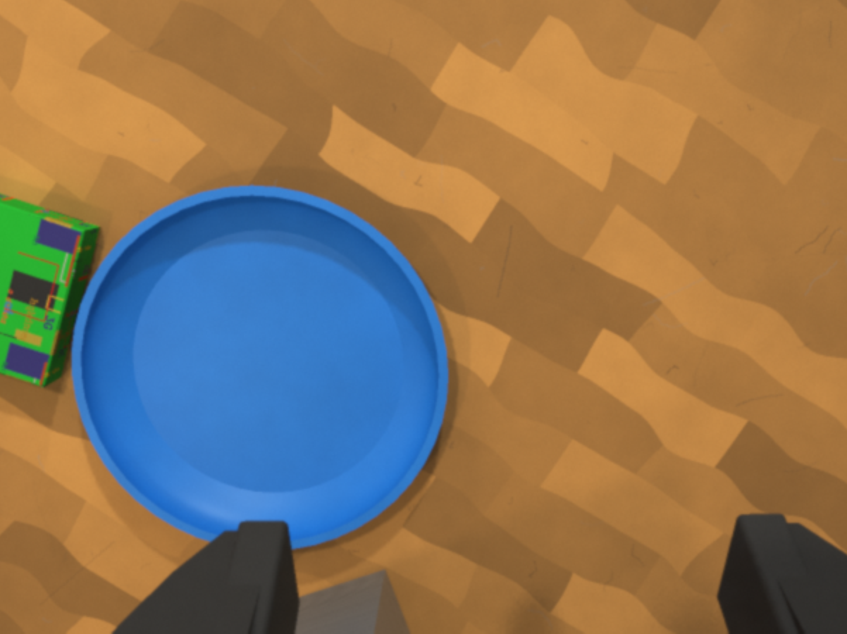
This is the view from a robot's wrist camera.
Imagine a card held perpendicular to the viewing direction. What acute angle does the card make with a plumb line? 78°.
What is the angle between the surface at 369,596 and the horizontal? 90°.
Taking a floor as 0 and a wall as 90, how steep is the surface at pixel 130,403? 28°.
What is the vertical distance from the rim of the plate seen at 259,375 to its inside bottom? 0.6 in.
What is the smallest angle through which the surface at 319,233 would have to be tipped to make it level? 28°.
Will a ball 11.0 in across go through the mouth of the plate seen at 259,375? No.
